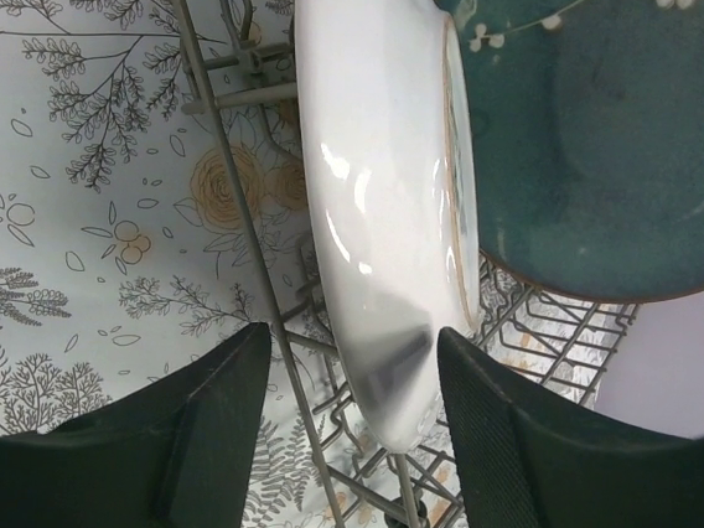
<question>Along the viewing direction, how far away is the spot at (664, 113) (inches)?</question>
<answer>9 inches</answer>
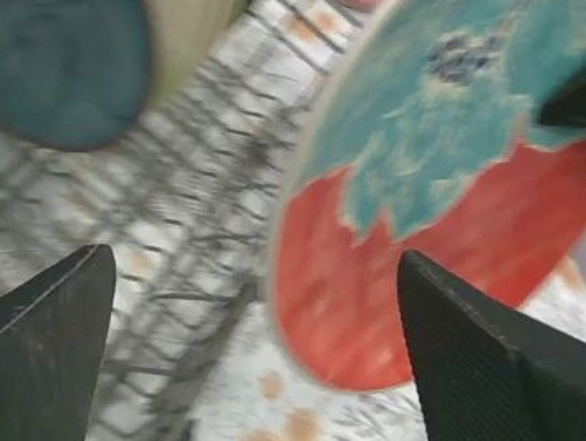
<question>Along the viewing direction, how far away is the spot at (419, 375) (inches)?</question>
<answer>5 inches</answer>
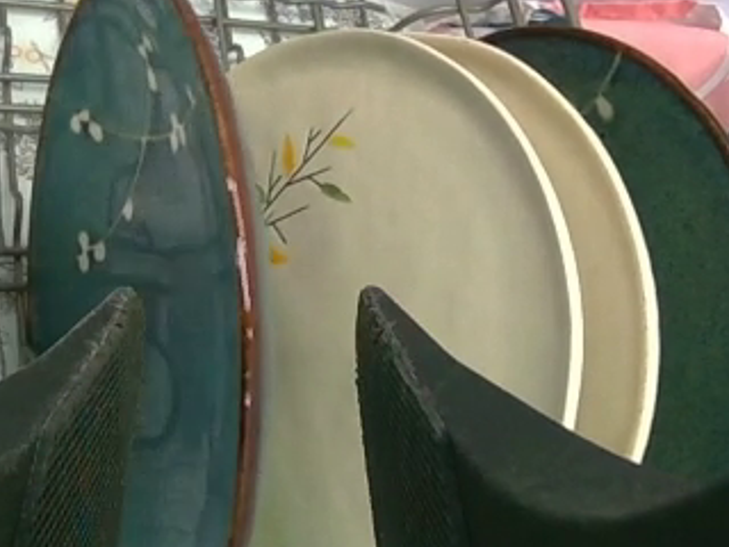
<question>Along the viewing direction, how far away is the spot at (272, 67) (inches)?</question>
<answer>13 inches</answer>
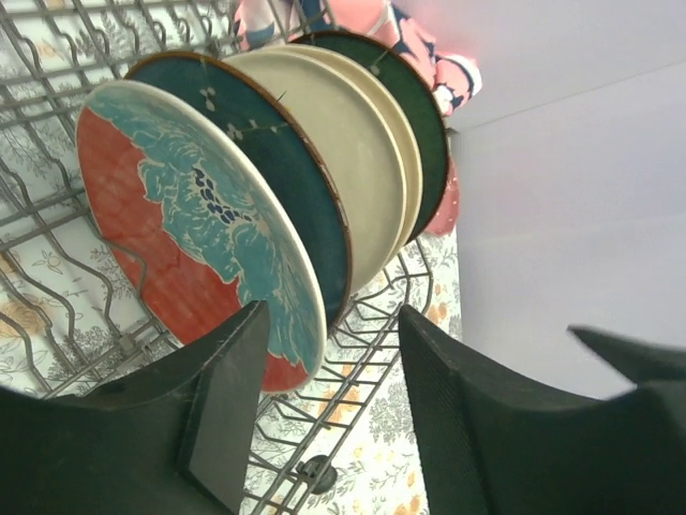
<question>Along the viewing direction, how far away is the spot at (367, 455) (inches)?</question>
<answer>21 inches</answer>
